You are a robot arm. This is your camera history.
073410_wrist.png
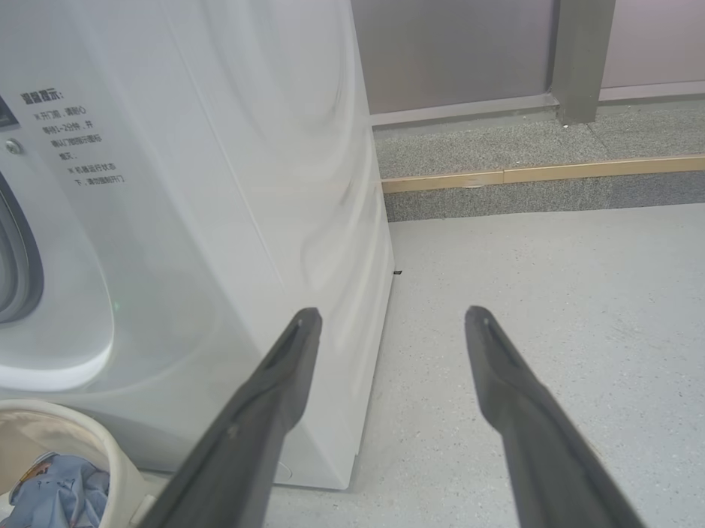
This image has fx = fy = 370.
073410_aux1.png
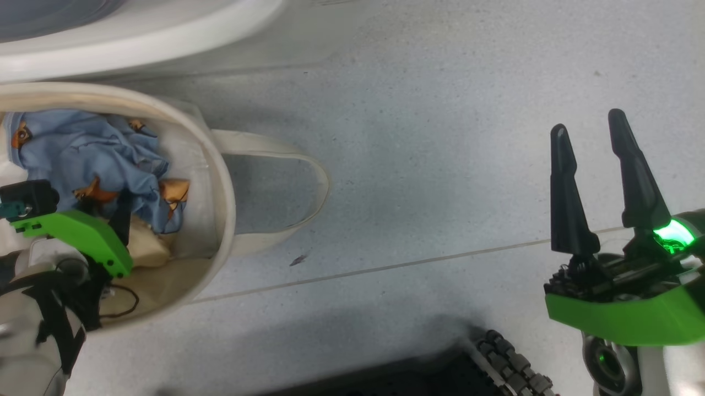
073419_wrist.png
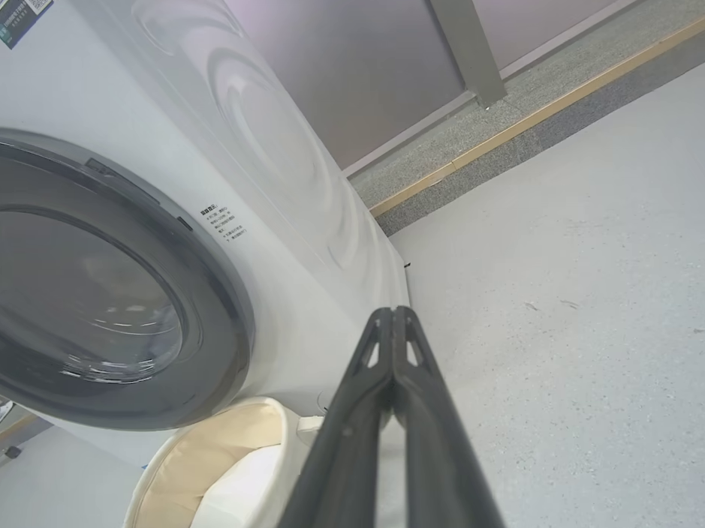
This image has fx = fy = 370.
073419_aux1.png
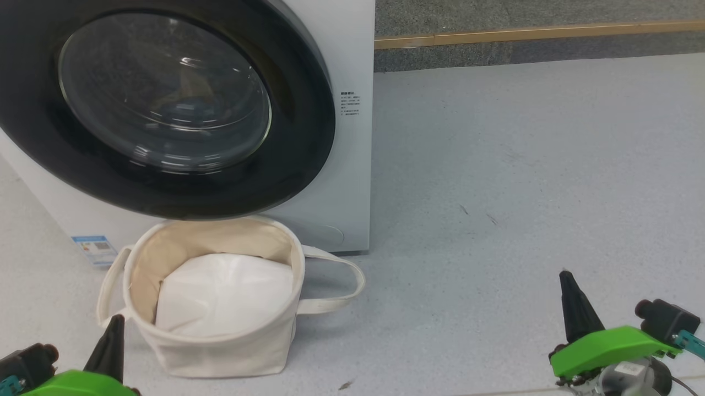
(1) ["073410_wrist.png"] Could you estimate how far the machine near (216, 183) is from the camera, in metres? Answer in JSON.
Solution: {"value_m": 0.223}
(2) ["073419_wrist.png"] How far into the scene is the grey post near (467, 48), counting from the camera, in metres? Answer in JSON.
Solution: {"value_m": 1.075}
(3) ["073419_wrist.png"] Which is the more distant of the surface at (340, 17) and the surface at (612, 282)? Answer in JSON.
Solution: {"value": "surface at (340, 17)"}
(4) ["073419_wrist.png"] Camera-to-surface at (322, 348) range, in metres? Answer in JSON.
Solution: {"value_m": 0.554}
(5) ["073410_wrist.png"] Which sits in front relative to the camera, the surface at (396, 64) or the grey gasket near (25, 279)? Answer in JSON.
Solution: {"value": "grey gasket near (25, 279)"}
